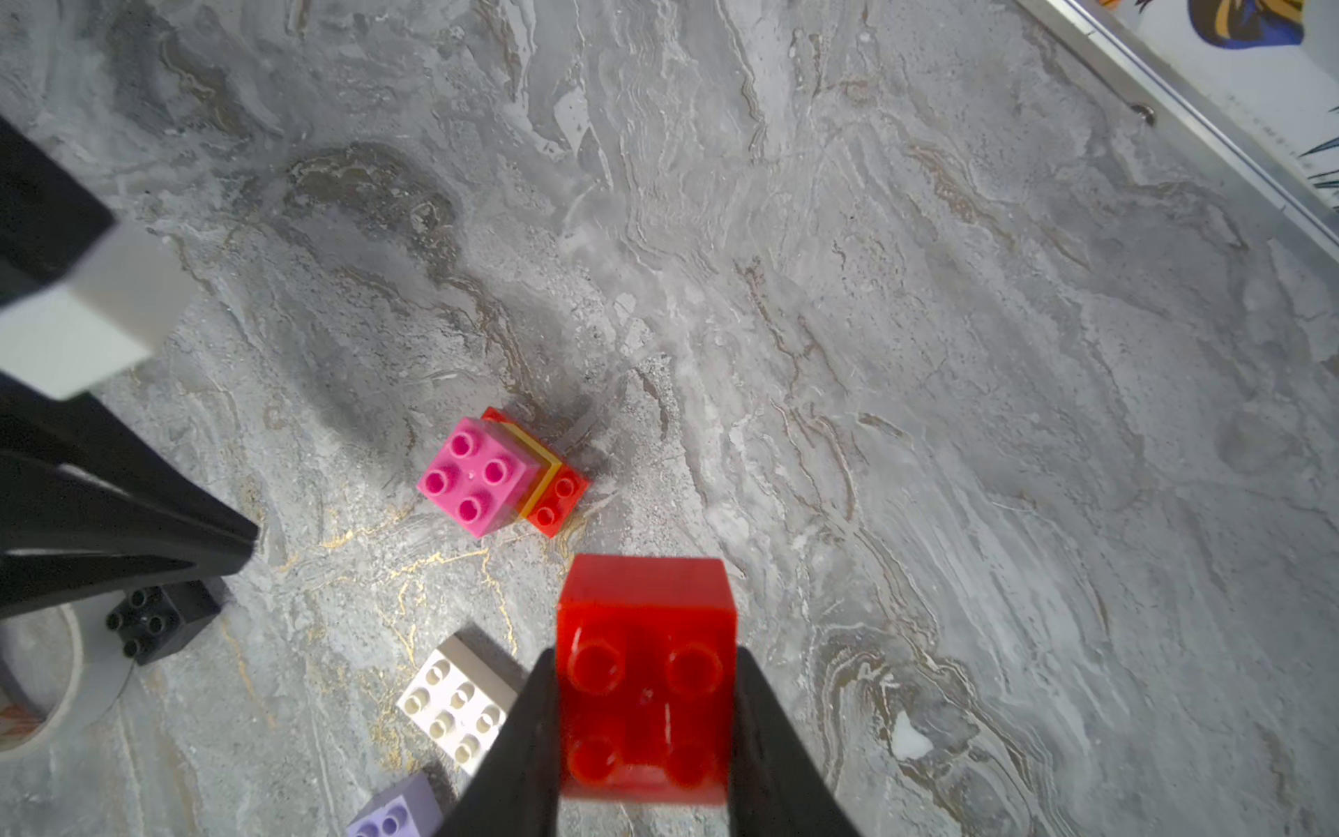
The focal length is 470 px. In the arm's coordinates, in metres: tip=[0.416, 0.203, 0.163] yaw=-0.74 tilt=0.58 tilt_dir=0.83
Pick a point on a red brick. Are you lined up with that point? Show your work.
Red brick: at (646, 681)
Where the gripper would land: (652, 676)
Offset right in the picture ≈ 0.000 m
Offset up in the picture ≈ 0.005 m
Picture right, in the arm's axes = (cos(yaw), sin(yaw)) = (cos(-0.74), sin(-0.74)) = (0.738, -0.674)
Picture up, in the arm's axes = (-sin(yaw), cos(yaw)) = (0.674, 0.738)
Move = offset right × picture right + offset up × picture up = 0.000 × (0.738, -0.674) + 0.005 × (0.674, 0.738) = (0.003, 0.004) m
Goal = tip + move = (0.416, 0.203) + (0.003, 0.004) = (0.419, 0.207) m
Length of the move = √(0.003² + 0.004²) = 0.005 m
Lined up (within 0.02 m)? 0.005 < 0.02, so yes
